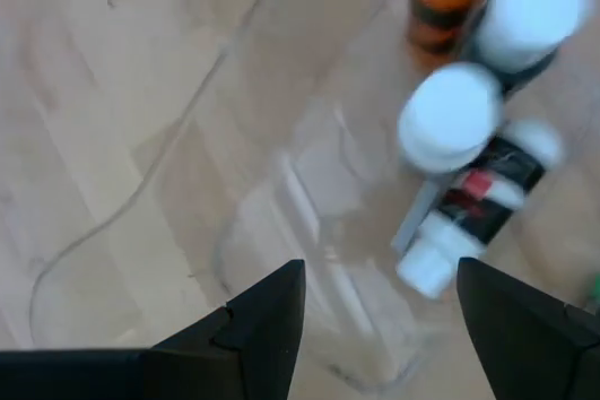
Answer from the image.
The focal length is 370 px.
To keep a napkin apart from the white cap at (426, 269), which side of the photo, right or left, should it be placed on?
left
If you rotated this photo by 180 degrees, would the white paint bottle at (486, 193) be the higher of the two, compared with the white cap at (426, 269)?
no
